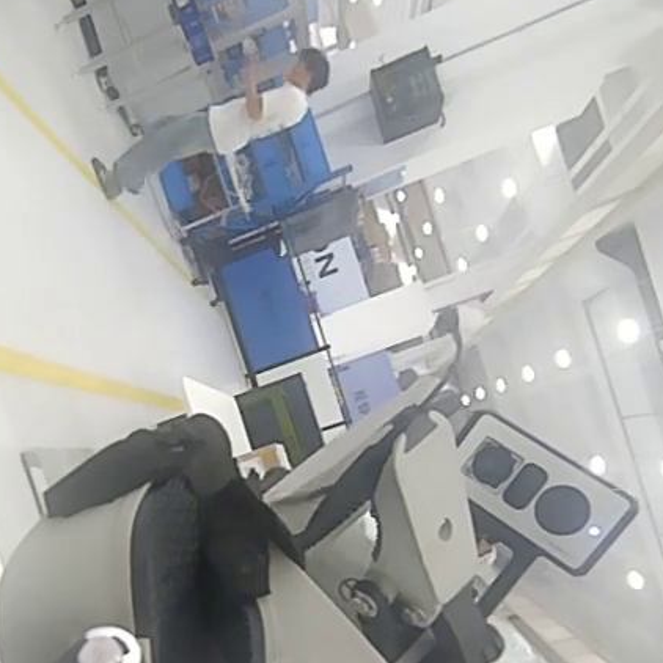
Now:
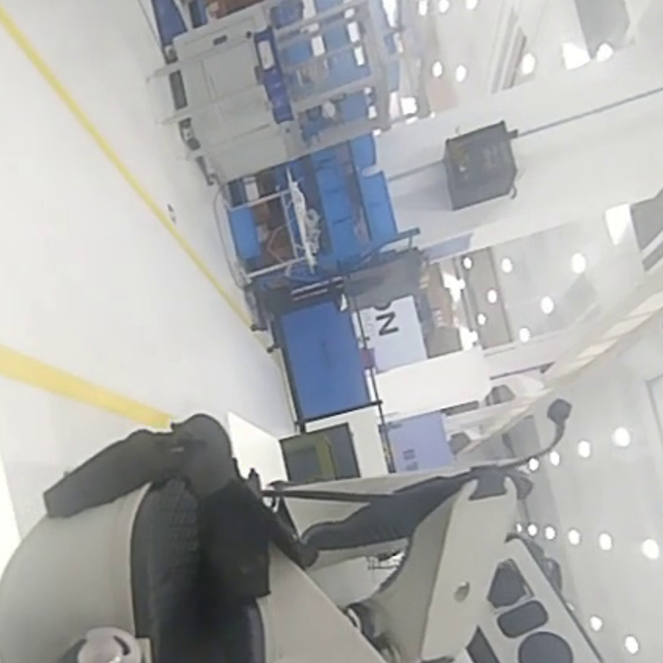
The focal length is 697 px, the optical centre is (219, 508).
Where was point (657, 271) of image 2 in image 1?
[586, 189]
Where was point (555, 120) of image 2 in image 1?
[477, 42]
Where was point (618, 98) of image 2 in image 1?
[537, 14]
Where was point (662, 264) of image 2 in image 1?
[590, 183]
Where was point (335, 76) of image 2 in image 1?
[252, 10]
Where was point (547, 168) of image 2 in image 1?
[473, 93]
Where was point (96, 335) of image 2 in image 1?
[34, 307]
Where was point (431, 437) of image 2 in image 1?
[380, 376]
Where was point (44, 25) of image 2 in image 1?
out of view
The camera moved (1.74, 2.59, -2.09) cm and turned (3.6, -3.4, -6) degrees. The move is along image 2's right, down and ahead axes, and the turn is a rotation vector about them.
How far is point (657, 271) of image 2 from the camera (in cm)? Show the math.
Same point in image 1: (586, 189)
Lens distortion: small
Without the rotation = (586, 189) rotated by (-3.6, 3.4, 6) degrees = (660, 273)
Disparity in x = 660 − 657 = 3 px, too small to triangulate
Estimated depth ≈ 560.3 cm
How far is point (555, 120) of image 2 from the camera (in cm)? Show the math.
Same point in image 1: (477, 42)
Lens distortion: small
Without the rotation = (477, 42) rotated by (-3.6, 3.4, 6) degrees = (559, 123)
Disparity in x = 559 − 555 = 4 px, too small to triangulate
Estimated depth ≈ 481.8 cm
